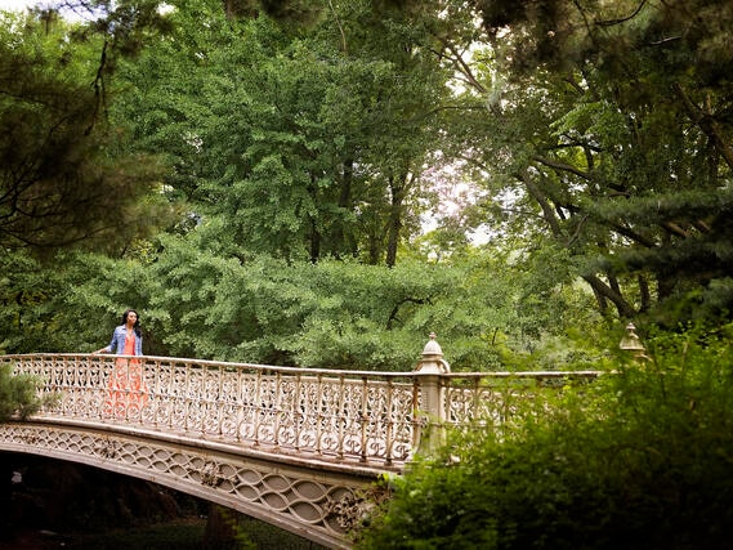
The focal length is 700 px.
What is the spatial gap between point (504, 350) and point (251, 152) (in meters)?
12.0

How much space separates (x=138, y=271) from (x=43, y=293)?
156 inches

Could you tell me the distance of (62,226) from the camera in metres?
5.62

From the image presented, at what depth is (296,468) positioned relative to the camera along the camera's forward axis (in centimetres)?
784

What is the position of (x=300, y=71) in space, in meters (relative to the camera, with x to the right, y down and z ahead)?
(-1.41, -4.38, 15.09)

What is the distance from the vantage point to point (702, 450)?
2587mm

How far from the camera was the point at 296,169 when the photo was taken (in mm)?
15430

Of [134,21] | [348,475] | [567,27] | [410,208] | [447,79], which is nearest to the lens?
[567,27]

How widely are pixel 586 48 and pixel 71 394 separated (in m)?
9.94

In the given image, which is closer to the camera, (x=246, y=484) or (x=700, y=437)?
(x=700, y=437)

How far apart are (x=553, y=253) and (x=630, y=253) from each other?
4.45m

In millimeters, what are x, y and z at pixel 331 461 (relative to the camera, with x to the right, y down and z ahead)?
(-370, 1995, 7487)

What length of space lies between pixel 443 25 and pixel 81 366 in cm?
849

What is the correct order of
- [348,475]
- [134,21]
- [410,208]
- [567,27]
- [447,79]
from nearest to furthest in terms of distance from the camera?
[567,27] < [134,21] < [348,475] < [447,79] < [410,208]

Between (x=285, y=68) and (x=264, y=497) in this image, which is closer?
(x=264, y=497)

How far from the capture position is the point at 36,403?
9.71 m

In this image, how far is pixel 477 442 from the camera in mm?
3737

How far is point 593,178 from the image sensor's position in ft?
42.8

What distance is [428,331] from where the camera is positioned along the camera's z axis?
12.5m

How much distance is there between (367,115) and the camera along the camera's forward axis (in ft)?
45.7

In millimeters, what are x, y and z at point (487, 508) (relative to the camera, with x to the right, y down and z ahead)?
(509, 979, 2929)

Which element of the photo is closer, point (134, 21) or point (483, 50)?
point (134, 21)

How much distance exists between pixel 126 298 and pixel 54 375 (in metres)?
2.85
